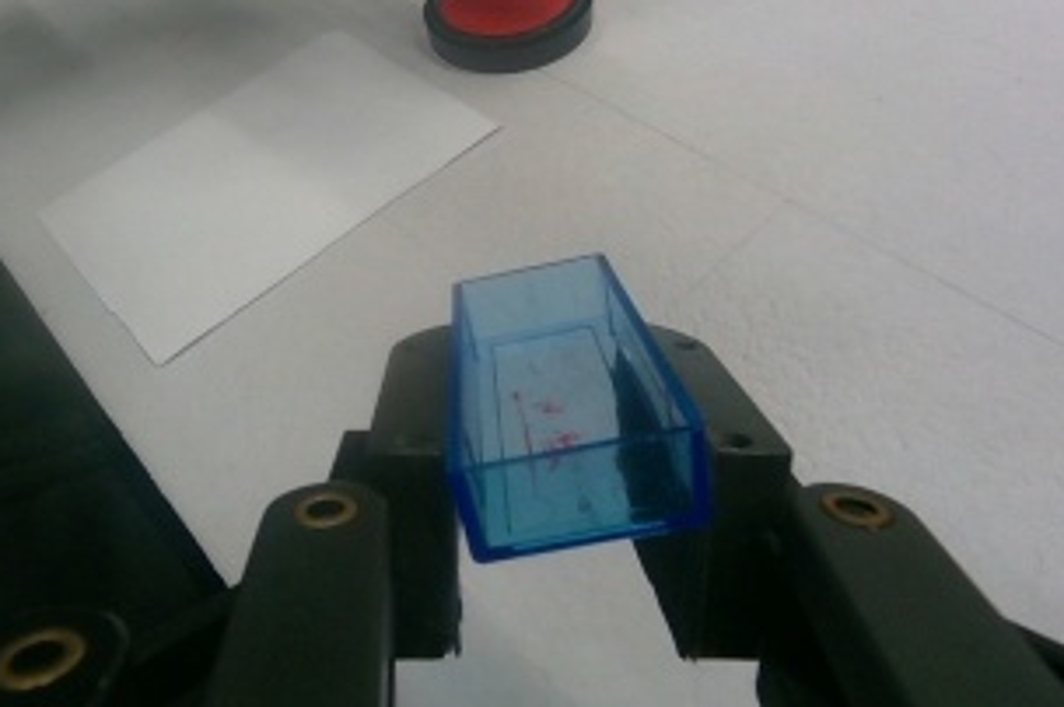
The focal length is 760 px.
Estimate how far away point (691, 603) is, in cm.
7.9
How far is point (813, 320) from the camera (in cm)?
21.6
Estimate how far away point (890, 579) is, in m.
0.061
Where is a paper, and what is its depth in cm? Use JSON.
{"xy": [236, 197], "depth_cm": 27.9}
